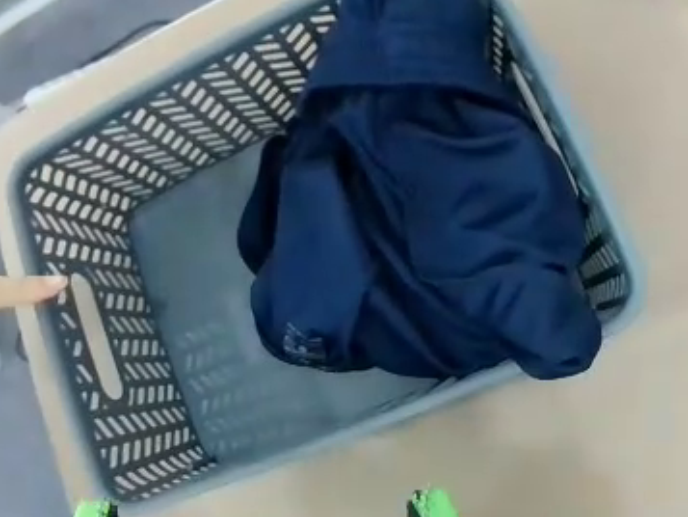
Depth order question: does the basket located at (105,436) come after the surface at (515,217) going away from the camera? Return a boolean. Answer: true
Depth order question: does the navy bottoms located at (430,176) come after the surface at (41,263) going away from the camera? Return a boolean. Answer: false
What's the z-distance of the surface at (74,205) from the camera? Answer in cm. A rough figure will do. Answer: 45 cm
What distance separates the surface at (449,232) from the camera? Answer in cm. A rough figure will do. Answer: 34 cm
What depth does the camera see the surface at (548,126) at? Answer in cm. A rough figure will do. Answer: 35 cm
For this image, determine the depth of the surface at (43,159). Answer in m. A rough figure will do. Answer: 0.40 m
